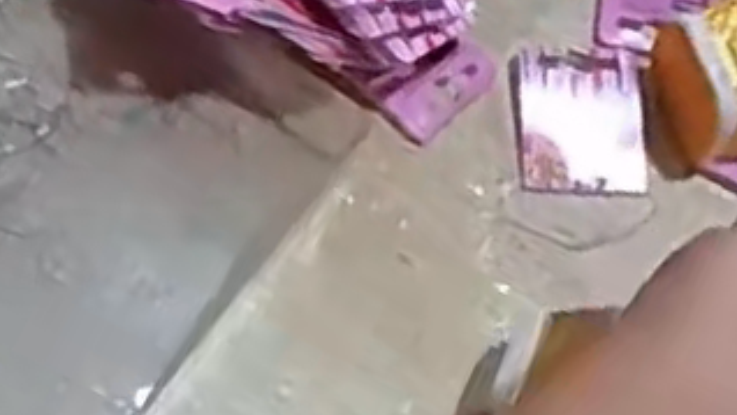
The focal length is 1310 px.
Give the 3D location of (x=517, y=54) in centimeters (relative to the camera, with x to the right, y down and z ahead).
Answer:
(5.8, -6.0, 52.2)

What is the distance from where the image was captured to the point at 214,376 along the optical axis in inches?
18.22

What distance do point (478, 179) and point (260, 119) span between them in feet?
0.280

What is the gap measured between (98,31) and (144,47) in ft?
0.065

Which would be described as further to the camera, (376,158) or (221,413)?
(376,158)

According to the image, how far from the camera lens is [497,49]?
20.63 inches

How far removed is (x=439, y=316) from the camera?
48.3cm

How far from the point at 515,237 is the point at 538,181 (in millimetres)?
24

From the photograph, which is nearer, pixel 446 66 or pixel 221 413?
pixel 221 413

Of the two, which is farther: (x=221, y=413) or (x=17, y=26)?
(x=17, y=26)

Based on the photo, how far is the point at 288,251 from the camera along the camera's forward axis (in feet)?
1.604

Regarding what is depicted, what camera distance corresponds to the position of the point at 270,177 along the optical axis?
498 mm

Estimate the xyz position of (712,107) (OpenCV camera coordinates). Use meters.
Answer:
(0.121, -0.036, 0.487)

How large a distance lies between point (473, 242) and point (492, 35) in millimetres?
87

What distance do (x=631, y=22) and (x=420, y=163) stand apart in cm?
10.8

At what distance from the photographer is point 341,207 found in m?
0.496

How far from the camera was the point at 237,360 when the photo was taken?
0.468 meters

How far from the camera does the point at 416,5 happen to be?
0.478 meters

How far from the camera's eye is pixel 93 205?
0.485 m

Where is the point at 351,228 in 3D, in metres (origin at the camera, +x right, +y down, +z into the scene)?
(-0.007, 0.008, 0.493)

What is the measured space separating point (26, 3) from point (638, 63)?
24.2 centimetres
